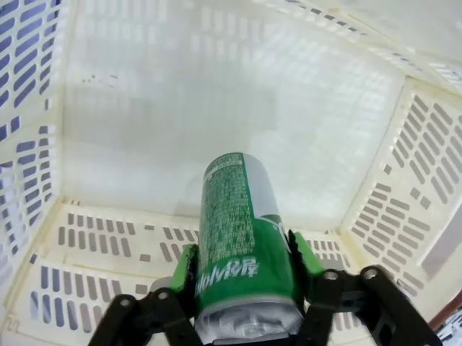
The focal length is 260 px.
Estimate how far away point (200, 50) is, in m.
0.211
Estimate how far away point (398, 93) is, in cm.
25.8
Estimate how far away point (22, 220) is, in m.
0.161
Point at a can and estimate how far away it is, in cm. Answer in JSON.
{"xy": [249, 298], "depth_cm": 9.5}
